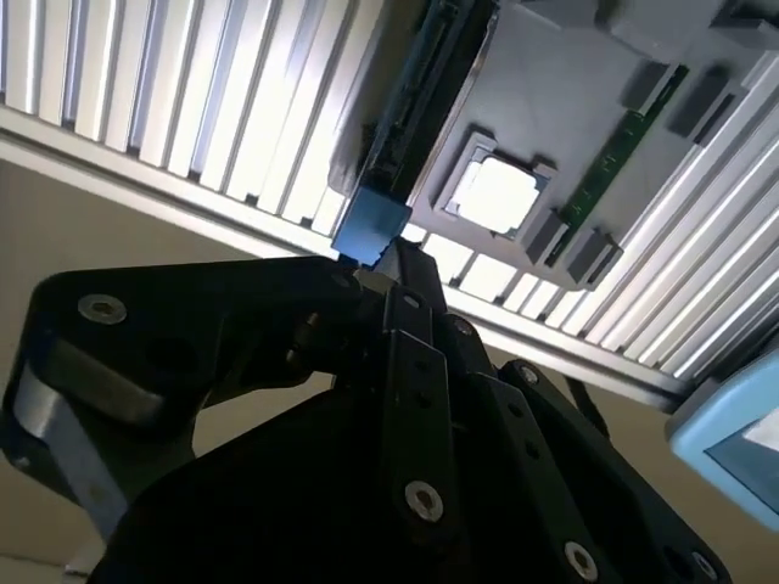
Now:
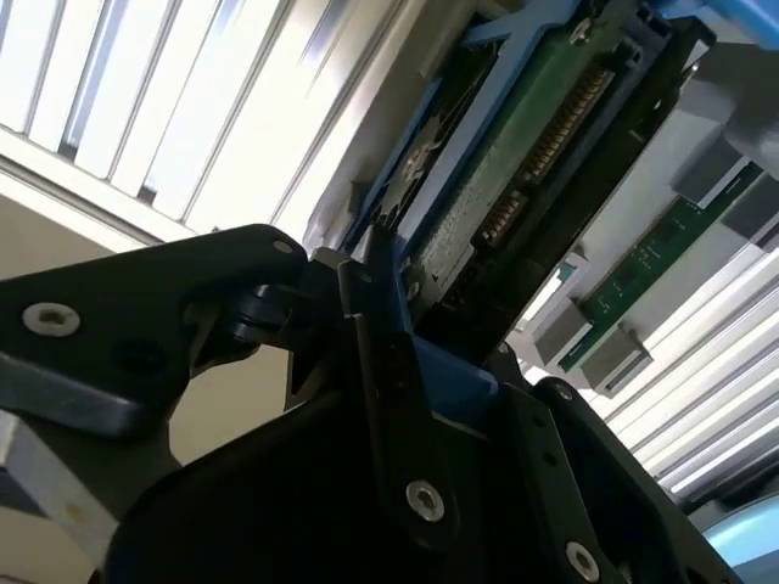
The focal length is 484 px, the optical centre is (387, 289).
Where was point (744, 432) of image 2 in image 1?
[726, 311]
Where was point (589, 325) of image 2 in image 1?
[566, 226]
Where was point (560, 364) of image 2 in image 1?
[546, 262]
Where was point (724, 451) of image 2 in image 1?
[713, 332]
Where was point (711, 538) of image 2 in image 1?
[707, 406]
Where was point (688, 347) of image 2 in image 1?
[660, 239]
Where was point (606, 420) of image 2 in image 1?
[602, 313]
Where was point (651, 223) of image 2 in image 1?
[604, 133]
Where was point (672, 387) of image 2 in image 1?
[654, 277]
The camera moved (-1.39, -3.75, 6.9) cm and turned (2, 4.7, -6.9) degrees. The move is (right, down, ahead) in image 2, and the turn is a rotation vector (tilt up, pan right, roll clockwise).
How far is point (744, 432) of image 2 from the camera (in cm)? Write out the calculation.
Same point in image 1: (726, 311)
Lens distortion: small
Corrected for the turn = (726, 311) rotated by (-2, -4.7, 6.9) degrees = (665, 363)
Parallax in x = 665 - 744 = -79 px
Pixels from centre = 665 - 387 = 278 px
Depth = (focal length * move right - pixels from centre * move ahead) / parallax = (484 * (-1.39) - 278 * 6.9) / (-79) = (-672.76 - 1918.2) / (-79) = -2590.96 / (-79) = 32.8 cm
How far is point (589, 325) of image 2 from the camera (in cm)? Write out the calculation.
Same point in image 1: (566, 226)
Lens distortion: small
Corrected for the turn = (566, 226) rotated by (-2, -4.7, 6.9) degrees = (527, 263)
Parallax in x = 527 - 589 = -62 px
Pixels from centre = 527 - 387 = 140 px
Depth = (focal length * move right - pixels from centre * move ahead) / parallax = (484 * (-1.39) - 140 * 6.9) / (-62) = (-672.76 - 966) / (-62) = -1638.76 / (-62) = 26.4 cm
